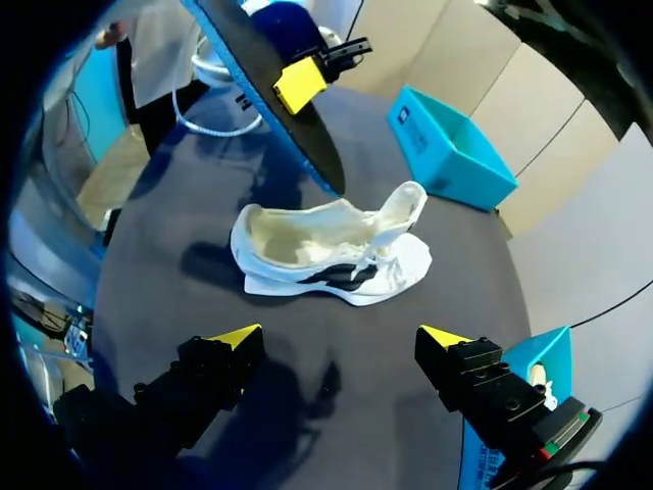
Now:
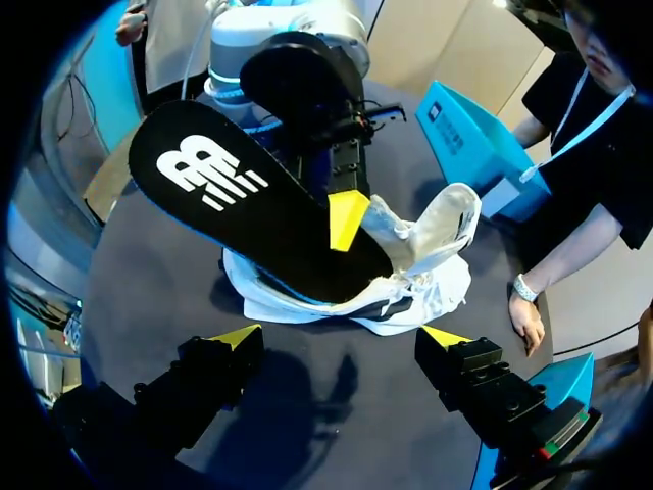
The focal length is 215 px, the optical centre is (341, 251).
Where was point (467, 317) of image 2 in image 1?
[439, 295]
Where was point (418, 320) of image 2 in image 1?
[386, 289]
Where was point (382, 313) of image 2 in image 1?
[351, 278]
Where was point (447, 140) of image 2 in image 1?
[414, 141]
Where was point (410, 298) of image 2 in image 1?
[375, 267]
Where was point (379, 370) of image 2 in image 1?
[358, 334]
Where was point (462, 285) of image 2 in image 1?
[424, 261]
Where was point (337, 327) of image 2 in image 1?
[321, 299]
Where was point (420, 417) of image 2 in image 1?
[400, 378]
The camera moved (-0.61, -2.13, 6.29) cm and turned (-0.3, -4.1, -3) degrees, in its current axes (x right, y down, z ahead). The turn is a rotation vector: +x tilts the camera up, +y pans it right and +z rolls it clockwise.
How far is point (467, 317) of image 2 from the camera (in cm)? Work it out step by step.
In image 1: (439, 295)
Lens distortion: too large to triangulate
Depth ~ 28.1 cm
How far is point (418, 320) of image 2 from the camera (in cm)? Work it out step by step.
In image 1: (386, 289)
Lens distortion: too large to triangulate
Depth ~ 22.0 cm
